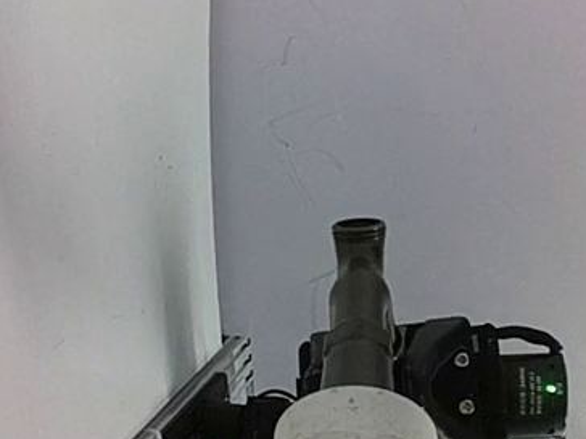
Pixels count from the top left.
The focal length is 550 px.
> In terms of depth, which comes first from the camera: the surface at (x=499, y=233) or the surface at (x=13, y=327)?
surface at (x=13, y=327)
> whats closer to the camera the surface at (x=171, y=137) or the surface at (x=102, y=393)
surface at (x=102, y=393)
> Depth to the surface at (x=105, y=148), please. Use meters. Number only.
0.531
